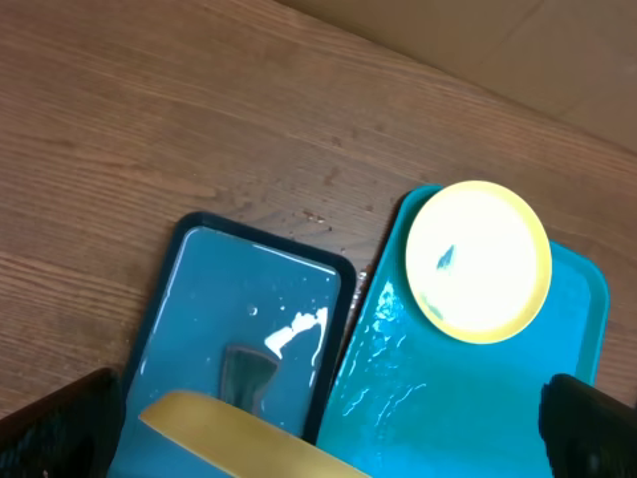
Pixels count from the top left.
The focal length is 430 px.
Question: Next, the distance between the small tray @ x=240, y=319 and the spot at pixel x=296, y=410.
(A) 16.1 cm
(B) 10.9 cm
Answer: (B) 10.9 cm

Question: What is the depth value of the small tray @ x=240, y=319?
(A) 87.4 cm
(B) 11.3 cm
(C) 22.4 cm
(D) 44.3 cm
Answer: (D) 44.3 cm

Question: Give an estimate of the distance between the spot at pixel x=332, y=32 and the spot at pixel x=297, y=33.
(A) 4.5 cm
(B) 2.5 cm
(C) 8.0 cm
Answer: (A) 4.5 cm

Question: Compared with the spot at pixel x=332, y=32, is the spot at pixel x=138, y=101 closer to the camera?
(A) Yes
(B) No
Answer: (A) Yes

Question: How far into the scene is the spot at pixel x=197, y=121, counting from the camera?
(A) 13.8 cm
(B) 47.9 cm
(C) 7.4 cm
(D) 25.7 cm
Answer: (B) 47.9 cm

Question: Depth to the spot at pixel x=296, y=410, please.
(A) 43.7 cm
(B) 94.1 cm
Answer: (A) 43.7 cm

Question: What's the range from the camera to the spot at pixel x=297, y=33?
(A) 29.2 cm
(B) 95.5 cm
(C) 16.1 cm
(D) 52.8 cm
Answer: (D) 52.8 cm

